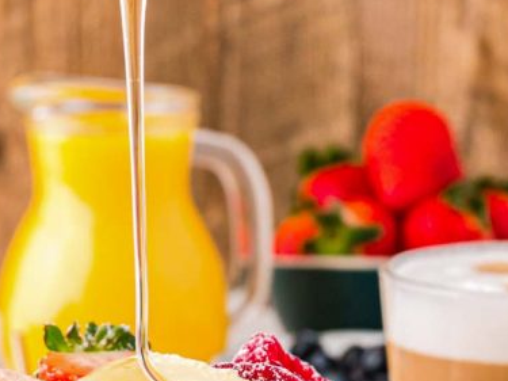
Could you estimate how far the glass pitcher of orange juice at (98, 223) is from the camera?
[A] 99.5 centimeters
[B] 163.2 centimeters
A
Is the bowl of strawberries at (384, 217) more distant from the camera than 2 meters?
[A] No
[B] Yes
A
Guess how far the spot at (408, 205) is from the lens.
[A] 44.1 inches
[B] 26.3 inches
A
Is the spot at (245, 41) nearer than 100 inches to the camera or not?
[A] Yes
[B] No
A
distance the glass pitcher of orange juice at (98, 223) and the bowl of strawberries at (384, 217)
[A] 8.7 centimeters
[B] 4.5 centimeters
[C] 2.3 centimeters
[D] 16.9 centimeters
D
